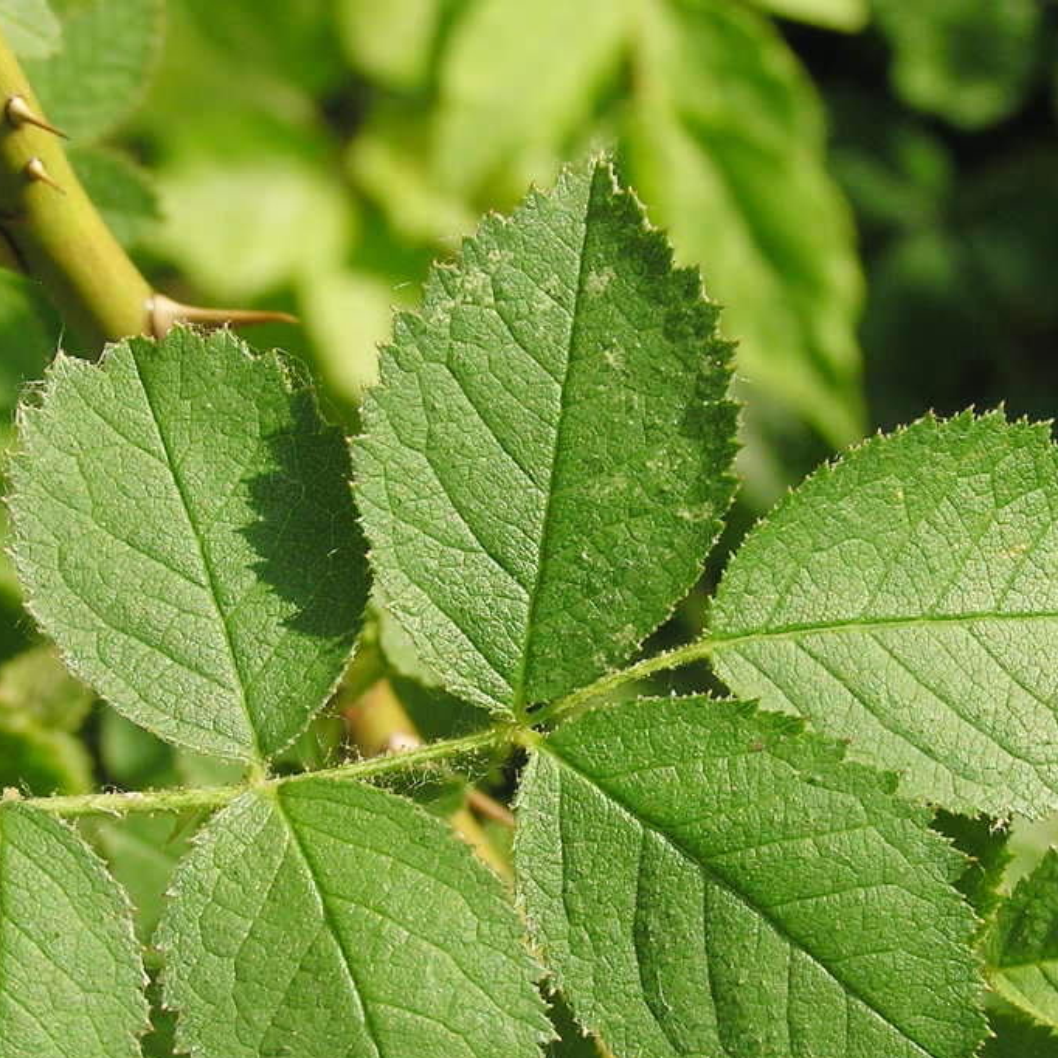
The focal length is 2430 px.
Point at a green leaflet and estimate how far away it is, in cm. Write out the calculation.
Pixel: (545, 447)
Edge pixels: (492, 705), (601, 165)
Apparent span = √((601 - 492)² + (705 - 165)²) = 551 px
True span ≈ 2.8 cm
Depth = focal length · true span / apparent span = 2430 · 2.8 / 551 = 12.3 cm
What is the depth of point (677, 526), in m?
0.123
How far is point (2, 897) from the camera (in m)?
0.119
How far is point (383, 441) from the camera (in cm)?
12.2
